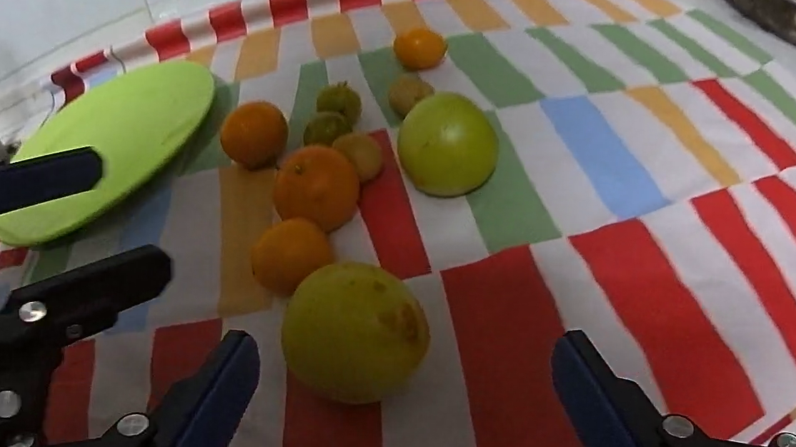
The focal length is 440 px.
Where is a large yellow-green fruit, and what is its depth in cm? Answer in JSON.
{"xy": [356, 334], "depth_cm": 12.9}
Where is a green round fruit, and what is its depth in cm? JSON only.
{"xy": [448, 144], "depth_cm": 19.5}
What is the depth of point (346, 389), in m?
0.133
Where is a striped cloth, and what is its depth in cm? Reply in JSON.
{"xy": [674, 202], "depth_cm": 20.5}
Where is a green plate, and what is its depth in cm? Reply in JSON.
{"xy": [146, 112], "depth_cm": 31.3}
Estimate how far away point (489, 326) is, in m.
0.170
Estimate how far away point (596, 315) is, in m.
0.167
